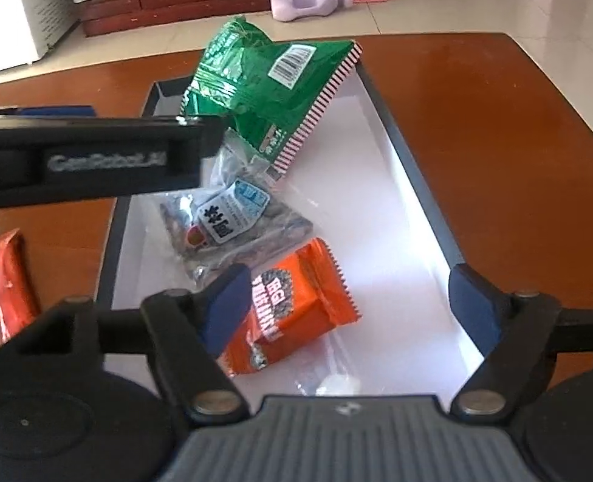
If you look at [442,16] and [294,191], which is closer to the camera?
[294,191]

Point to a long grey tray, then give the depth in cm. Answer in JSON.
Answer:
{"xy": [404, 154], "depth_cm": 25.6}

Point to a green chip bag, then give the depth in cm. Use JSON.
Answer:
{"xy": [271, 93], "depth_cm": 26.3}

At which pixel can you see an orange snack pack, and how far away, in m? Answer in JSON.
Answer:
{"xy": [289, 318], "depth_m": 0.197}

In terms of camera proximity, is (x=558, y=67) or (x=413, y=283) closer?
(x=413, y=283)

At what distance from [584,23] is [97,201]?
2.103 meters

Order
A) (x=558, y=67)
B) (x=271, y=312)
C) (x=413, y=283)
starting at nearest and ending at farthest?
(x=271, y=312), (x=413, y=283), (x=558, y=67)

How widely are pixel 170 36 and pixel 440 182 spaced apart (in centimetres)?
175.0

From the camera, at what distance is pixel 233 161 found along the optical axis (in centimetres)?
26.4

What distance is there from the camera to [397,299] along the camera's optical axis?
22.8cm

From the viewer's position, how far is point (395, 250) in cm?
25.3

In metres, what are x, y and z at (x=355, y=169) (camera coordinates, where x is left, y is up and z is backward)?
(-0.040, 0.049, -0.305)

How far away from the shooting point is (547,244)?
24.2 cm

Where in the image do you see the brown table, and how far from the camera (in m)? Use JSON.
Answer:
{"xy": [514, 154], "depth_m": 0.302}

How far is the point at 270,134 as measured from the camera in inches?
10.73

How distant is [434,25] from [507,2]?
0.548 metres

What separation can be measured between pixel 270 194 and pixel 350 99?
148 millimetres

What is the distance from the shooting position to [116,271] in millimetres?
231

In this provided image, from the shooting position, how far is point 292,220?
0.256 m

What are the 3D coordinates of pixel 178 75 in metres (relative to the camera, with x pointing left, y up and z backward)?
(0.126, 0.168, -0.435)

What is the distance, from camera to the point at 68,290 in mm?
261
